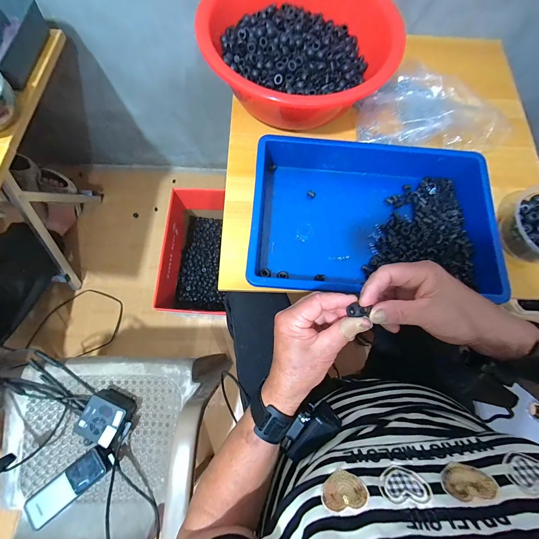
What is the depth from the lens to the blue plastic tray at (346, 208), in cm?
40.1
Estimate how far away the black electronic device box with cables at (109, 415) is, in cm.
49.8
